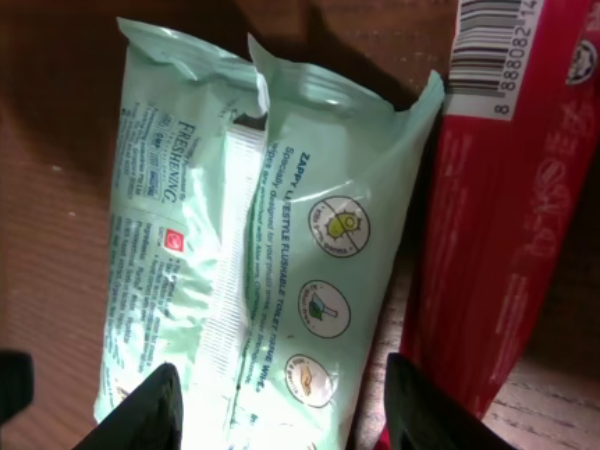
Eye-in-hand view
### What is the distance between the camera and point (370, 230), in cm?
8.8 cm

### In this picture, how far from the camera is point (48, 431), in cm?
18.6 cm

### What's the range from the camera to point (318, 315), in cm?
9.5 cm

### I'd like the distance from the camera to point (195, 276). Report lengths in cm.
10.5 cm

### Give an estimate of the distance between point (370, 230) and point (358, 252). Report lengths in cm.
0.5 cm

